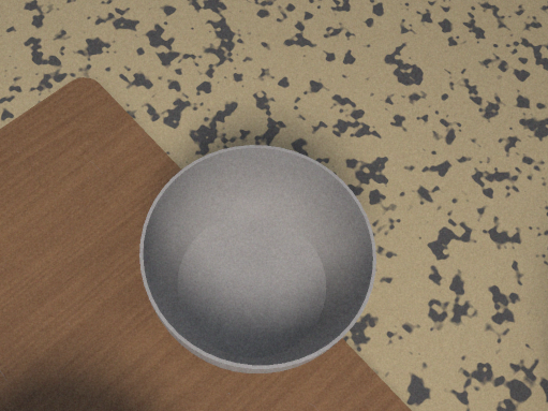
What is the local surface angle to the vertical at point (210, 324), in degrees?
90
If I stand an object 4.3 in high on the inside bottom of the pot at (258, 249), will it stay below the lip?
No
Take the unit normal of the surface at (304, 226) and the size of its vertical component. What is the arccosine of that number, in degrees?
61
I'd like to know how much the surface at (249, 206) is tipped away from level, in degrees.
62
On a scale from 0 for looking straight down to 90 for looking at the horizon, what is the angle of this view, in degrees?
24
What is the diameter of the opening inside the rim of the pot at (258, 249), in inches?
4.0
